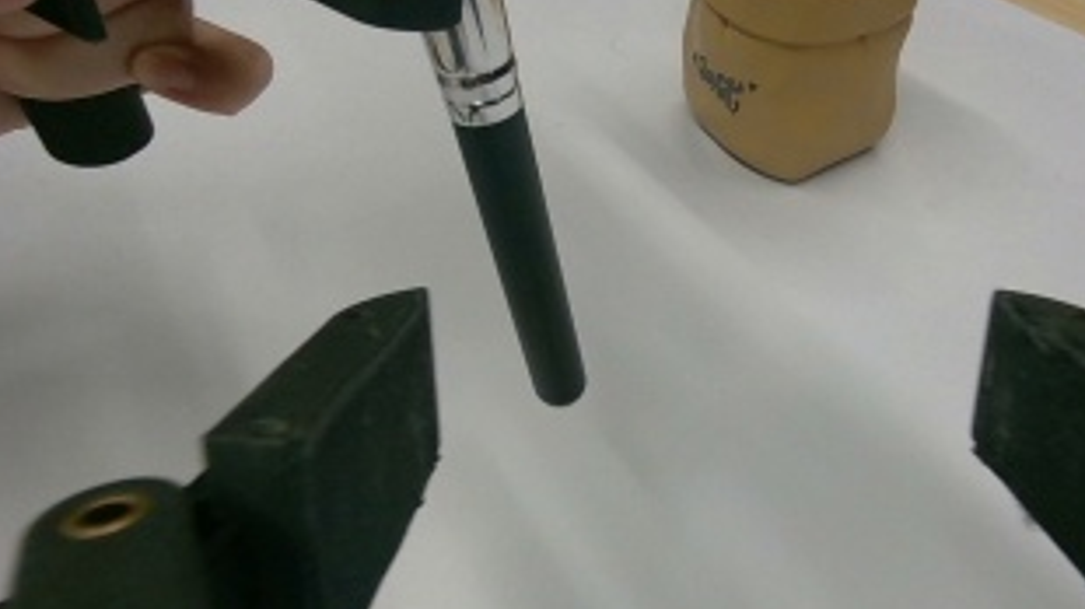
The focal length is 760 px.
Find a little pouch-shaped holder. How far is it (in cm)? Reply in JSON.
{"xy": [799, 5], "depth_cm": 23.1}
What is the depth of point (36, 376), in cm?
23.8
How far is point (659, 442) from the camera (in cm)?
21.1
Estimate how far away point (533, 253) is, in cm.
14.4
